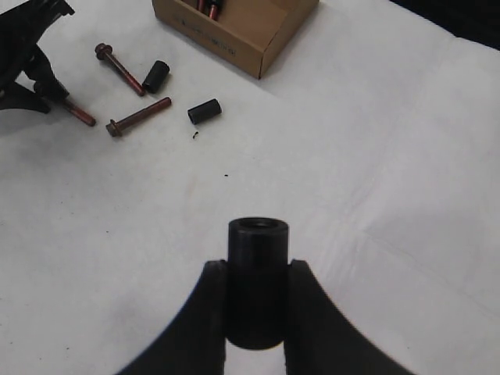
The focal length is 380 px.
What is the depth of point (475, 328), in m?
0.379
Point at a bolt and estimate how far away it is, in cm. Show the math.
Location: (103, 50)
Edge pixels: (97, 45), (140, 84)
Apparent size = √((140 − 97)² + (84 − 45)²) = 58 px
True size ≈ 6.2 cm
Depth = focal length × true size ÷ apparent size = 380 × 6.2 ÷ 58 = 40.6 cm
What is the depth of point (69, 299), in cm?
35.3
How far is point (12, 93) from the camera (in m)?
0.353
